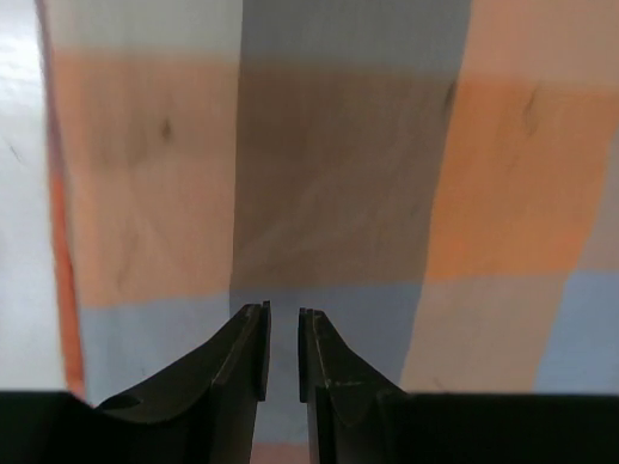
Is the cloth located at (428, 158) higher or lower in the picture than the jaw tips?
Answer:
In the picture, the cloth located at (428, 158) appears higher than the jaw tips.
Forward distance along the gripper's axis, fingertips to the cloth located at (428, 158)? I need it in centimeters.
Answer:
Roughly 10.6 cm.
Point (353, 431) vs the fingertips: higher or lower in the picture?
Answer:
In the picture, point (353, 431) appears lower than the fingertips.
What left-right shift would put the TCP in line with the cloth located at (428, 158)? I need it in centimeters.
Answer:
Something like 6.8 cm right.
